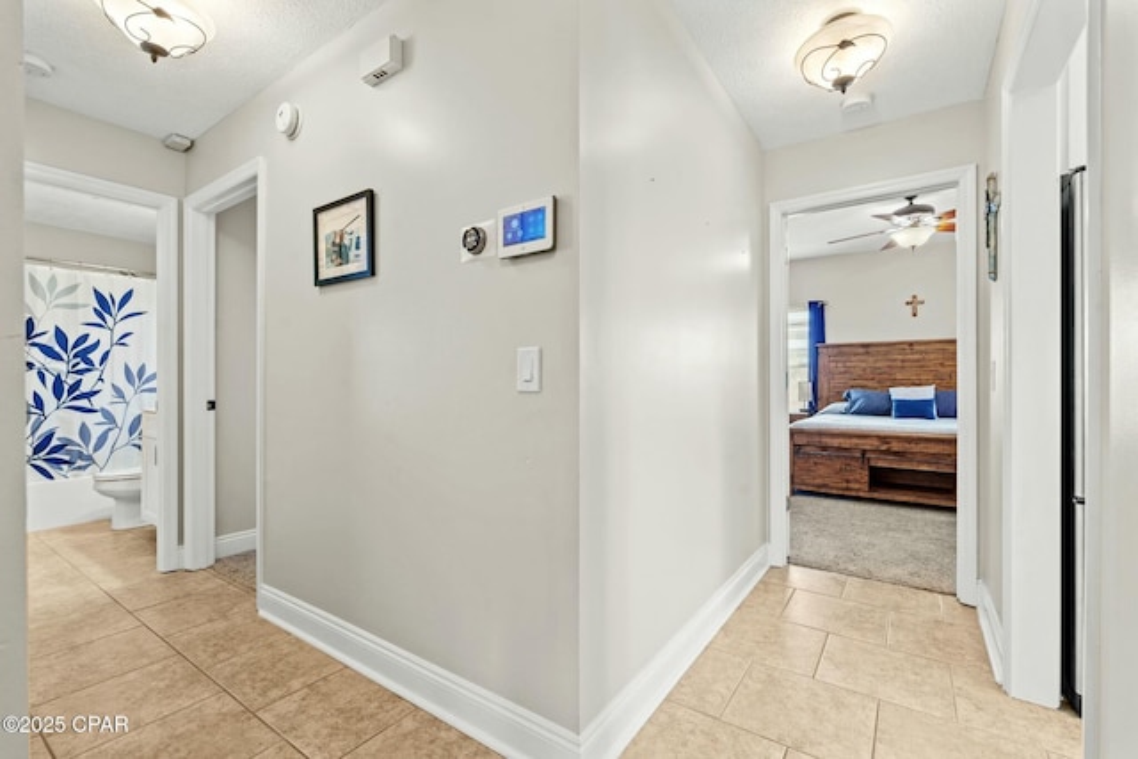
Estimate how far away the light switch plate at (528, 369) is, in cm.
149.0
